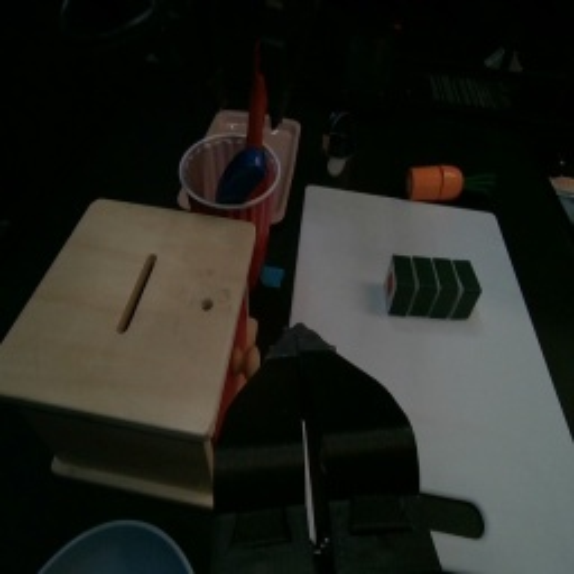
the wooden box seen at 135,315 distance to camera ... 247 millimetres
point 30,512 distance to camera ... 278 millimetres
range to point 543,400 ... 345 millimetres
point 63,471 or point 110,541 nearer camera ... point 110,541
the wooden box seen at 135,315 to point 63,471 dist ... 139 millimetres
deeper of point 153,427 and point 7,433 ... point 7,433
